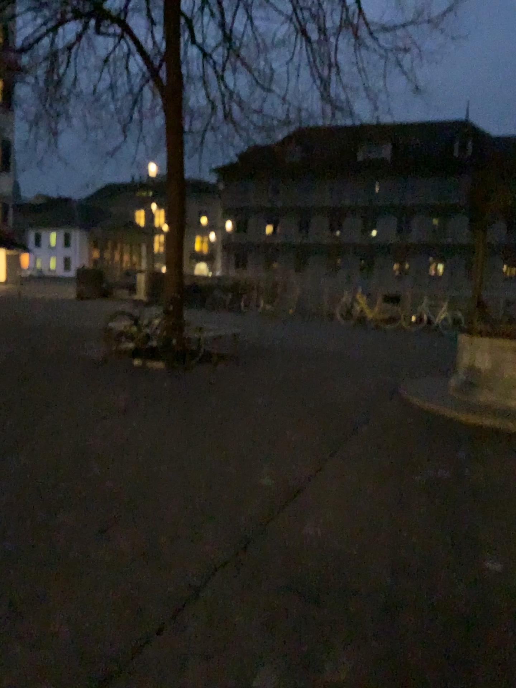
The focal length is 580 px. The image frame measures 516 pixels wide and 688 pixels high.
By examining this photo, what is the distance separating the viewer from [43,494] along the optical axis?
3.22 m

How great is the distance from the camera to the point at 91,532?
282cm

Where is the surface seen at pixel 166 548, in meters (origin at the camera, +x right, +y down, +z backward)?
(-0.43, 1.00, -2.72)

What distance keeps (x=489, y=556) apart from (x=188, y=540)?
4.93 feet

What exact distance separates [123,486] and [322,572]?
4.54 ft

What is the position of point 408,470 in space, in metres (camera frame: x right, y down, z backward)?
(1.09, 0.96, -4.15)

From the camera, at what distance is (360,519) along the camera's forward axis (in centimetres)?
323

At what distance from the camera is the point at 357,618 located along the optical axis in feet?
7.43

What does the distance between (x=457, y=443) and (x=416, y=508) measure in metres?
1.70

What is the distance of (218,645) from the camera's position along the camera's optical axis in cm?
206

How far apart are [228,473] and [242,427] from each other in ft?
3.65

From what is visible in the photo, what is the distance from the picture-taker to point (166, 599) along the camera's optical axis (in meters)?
2.31

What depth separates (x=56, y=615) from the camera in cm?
216

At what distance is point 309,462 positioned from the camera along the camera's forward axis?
4.20m

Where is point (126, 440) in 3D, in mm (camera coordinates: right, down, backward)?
(-972, 776, -4301)

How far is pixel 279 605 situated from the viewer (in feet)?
7.63
